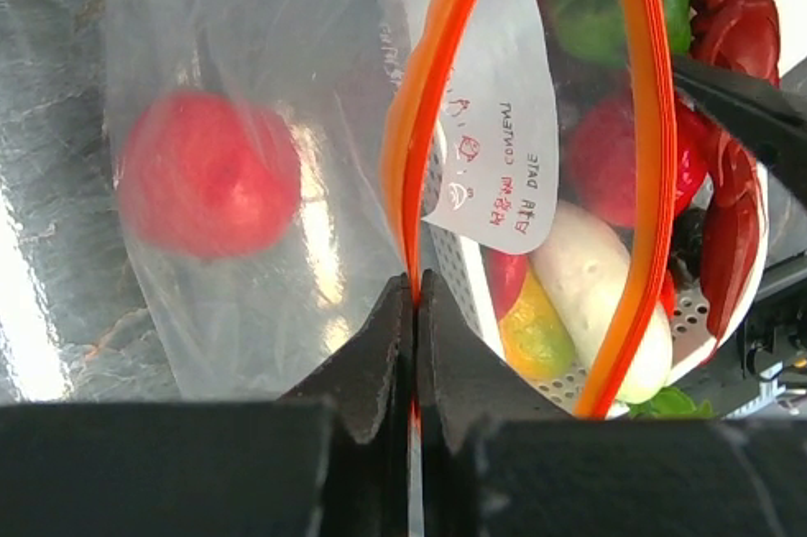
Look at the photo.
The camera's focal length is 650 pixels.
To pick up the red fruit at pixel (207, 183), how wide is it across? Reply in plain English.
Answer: The width of the red fruit at pixel (207, 183) is 8.7cm.
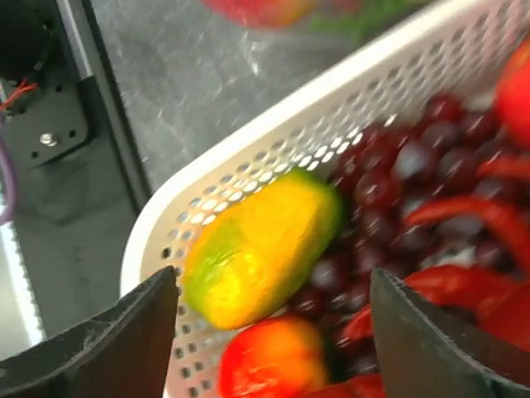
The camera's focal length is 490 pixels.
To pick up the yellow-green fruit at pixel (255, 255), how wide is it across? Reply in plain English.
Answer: The width of the yellow-green fruit at pixel (255, 255) is 6.0cm.
